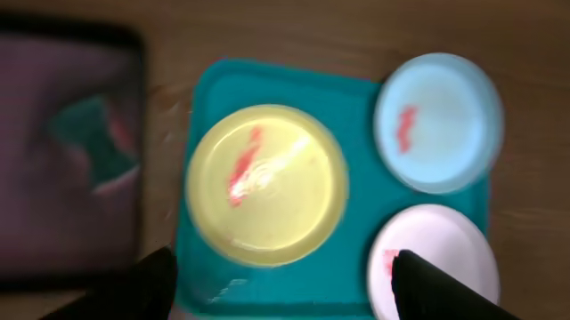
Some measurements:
Input: What's the distance from my viewpoint to point column 215, row 291? (in centimetres) Round it.
Output: 33 cm
Input: Does point column 496, row 232 fall at a range of less than 73 cm from the camera? True or false?
Output: true
Input: Tell me the distance between the camera and point column 26, row 197. (in centimetres) Round it.
Output: 30 cm
Input: From the camera's point of view, is point column 403, row 159 or point column 126, row 113 farther away?
Output: point column 403, row 159
Input: Judging from the image, how far is point column 496, row 232 from point column 126, row 113? (in centimetres) Round it.
Output: 54 cm
Input: I want to know how far point column 354, row 156 is from the camera. (in centimetres) Round it.
Output: 39 cm
Input: What distance is point column 312, row 229 from the camera at? (in centimetres) Round it.
Output: 36 cm
